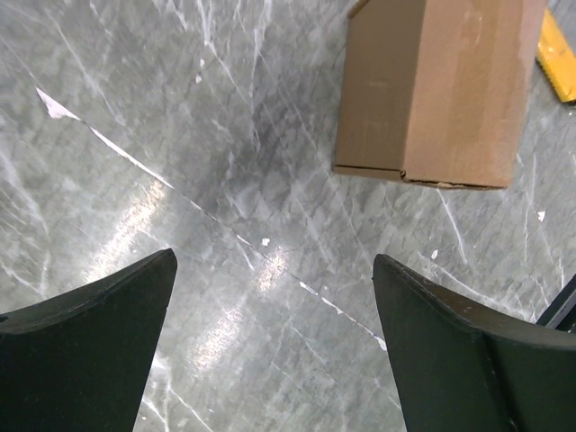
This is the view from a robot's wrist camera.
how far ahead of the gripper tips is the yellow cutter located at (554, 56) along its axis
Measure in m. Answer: The forward offset of the yellow cutter located at (554, 56) from the gripper's fingertips along the gripper's axis is 0.188 metres.
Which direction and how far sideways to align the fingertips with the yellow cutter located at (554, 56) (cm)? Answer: Compared with the fingertips, the yellow cutter located at (554, 56) sits off to the side by 20.9 centimetres right.
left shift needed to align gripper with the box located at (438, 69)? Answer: no
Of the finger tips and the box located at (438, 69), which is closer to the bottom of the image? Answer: The finger tips are closer to the bottom edge than the box located at (438, 69).
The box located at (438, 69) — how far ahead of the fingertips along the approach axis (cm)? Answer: The axial distance from the jaws to the box located at (438, 69) is 7.1 centimetres.
